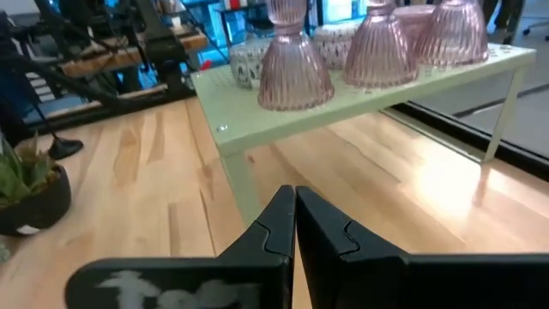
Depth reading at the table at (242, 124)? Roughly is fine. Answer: 22 centimeters
